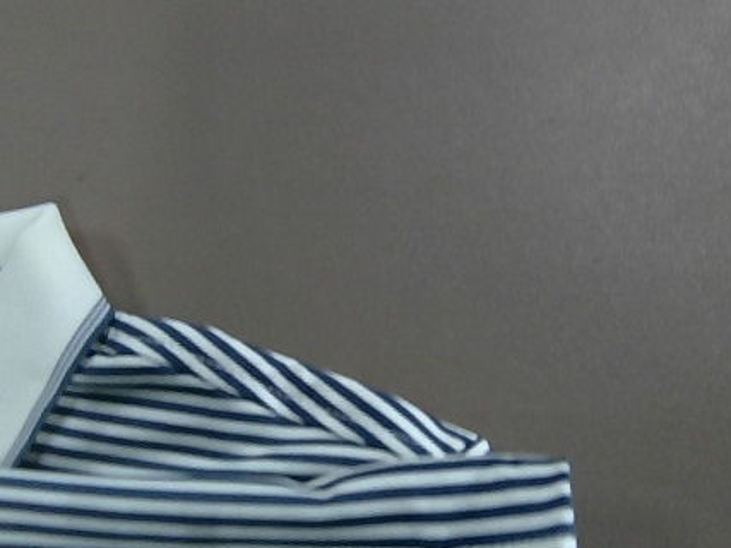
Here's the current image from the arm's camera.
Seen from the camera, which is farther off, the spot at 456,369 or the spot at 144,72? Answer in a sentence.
When the spot at 456,369 and the spot at 144,72 are compared by camera distance, the farther is the spot at 144,72.
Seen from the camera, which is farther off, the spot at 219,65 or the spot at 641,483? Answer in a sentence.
When the spot at 219,65 and the spot at 641,483 are compared by camera distance, the farther is the spot at 219,65.
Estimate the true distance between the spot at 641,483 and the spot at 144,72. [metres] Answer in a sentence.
A string stretched from the spot at 641,483 to the spot at 144,72 would measure 0.200 m.
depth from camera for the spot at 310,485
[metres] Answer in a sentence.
From the lens, the spot at 310,485 is about 0.209 m away.
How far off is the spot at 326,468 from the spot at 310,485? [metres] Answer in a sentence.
The straight-line distance between the spot at 310,485 and the spot at 326,468 is 0.006 m.
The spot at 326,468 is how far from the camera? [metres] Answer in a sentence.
The camera depth at the spot at 326,468 is 0.211 m.
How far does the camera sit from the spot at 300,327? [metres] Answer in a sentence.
Looking through the camera, the spot at 300,327 is about 0.234 m away.
